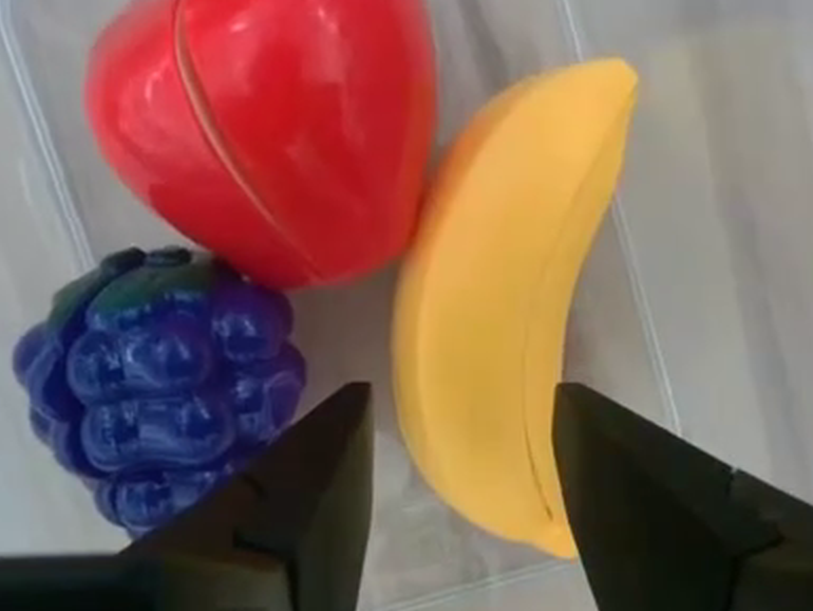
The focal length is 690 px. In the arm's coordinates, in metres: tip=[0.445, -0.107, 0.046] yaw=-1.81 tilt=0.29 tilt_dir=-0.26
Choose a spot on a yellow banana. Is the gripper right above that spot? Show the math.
Yellow banana: at (507, 316)
Going straight down, the gripper lands at: (461, 397)
Offset right in the image ≈ 0.008 m
Offset up in the image ≈ 0.015 m
Image right, in the arm's axes = (cos(yaw), sin(yaw)) = (cos(-1.81), sin(-1.81)) = (-0.237, -0.972)
Image up, in the arm's axes = (-sin(yaw), cos(yaw)) = (0.972, -0.237)
Move = offset right × image right + offset up × image up = 0.008 × (-0.237, -0.972) + 0.015 × (0.972, -0.237) = (0.013, -0.011) m
New position = tip + move = (0.445, -0.107) + (0.013, -0.011) = (0.458, -0.118) m
Distance to move = √(0.013² + (-0.011)²) = 0.017 m
Lined up (within 0.02 m)? 0.017 < 0.02, so yes
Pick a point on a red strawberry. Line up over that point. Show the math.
Red strawberry: at (265, 94)
Going straight down, the gripper lands at: (461, 397)
Offset right in the image ≈ -0.031 m
Offset up in the image ≈ 0.050 m
Image right, in the arm's axes = (cos(yaw), sin(yaw)) = (cos(-1.81), sin(-1.81)) = (-0.237, -0.972)
Image up, in the arm's axes = (-sin(yaw), cos(yaw)) = (0.972, -0.237)
Move = offset right × image right + offset up × image up = -0.031 × (-0.237, -0.972) + 0.050 × (0.972, -0.237) = (0.056, 0.018) m
New position = tip + move = (0.445, -0.107) + (0.056, 0.018) = (0.501, -0.089) m
Distance to move = √(0.056² + 0.018²) = 0.059 m
Lined up to begin with (within 0.02 m)? 0.059 ≥ 0.02, so no
